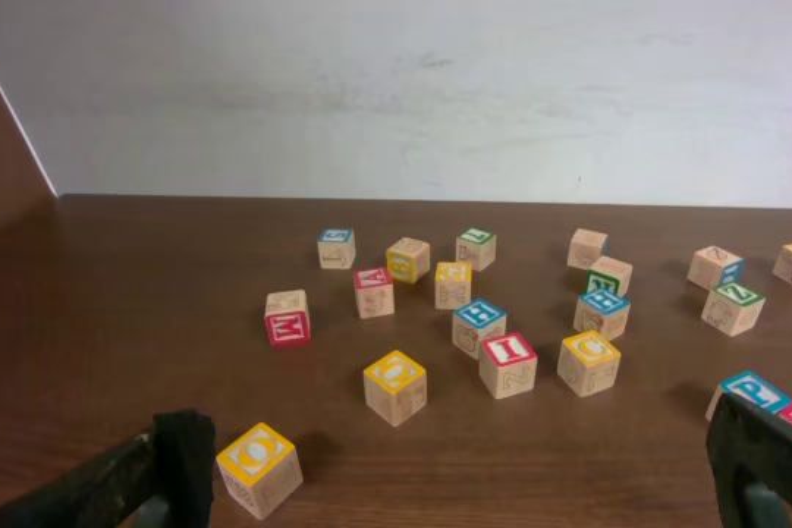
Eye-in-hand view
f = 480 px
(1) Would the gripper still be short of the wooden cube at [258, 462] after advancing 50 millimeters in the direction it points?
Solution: Yes.
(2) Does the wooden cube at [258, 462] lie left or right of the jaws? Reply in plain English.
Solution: I'm going with left.
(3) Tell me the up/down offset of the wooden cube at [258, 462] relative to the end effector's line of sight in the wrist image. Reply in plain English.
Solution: Around 130 millimeters down, I think.
